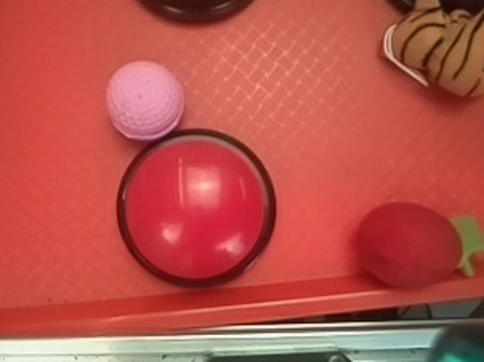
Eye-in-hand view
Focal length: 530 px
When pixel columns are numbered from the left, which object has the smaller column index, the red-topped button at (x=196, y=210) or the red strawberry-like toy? The red-topped button
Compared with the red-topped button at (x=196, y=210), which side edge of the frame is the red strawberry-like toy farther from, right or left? Left
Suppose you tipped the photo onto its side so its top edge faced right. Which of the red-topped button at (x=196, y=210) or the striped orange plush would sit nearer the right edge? The striped orange plush
